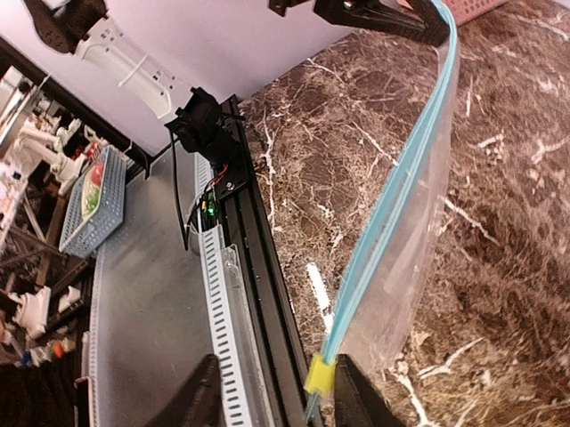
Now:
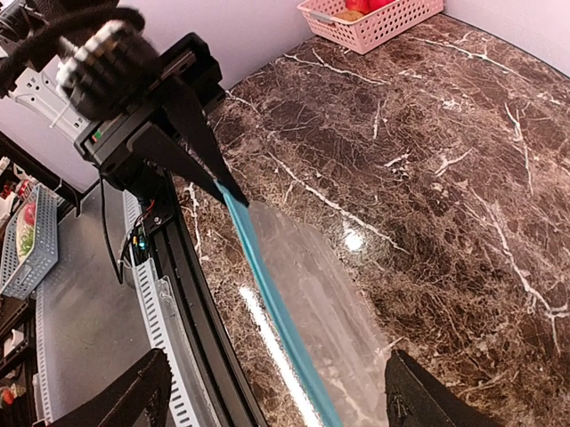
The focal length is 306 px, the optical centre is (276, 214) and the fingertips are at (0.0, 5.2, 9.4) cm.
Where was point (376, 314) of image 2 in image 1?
[458, 309]
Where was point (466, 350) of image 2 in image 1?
[545, 363]
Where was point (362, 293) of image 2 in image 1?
[445, 283]
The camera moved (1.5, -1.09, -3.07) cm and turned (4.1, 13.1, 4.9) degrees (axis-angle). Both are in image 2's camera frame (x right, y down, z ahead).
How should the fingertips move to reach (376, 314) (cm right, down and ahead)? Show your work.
Same point in image 1: (458, 309)
Lens distortion: too large to triangulate
Depth by eye ≈ 31.2 cm
Right of the camera ≈ 11.0 cm
Down from the camera ≈ 11.0 cm
From the fingertips = (right, down, depth) − fingertips = (11.0, 11.0, 31.2) − (0.0, 5.2, 9.4) = (11.0, 5.8, 21.8) cm
Would closing now pinch that exact spot? no
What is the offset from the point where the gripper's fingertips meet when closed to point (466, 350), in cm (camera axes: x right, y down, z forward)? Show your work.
Same point in image 1: (545, 363)
Lens distortion: too large to triangulate
Depth by eye ≈ 25.2 cm
Right of the camera ≈ 19.6 cm
Down from the camera ≈ 14.1 cm
From the fingertips = (right, down, depth) − fingertips = (19.6, 14.1, 25.2) − (0.0, 5.2, 9.4) = (19.6, 8.9, 15.8) cm
Would closing now pinch that exact spot? no
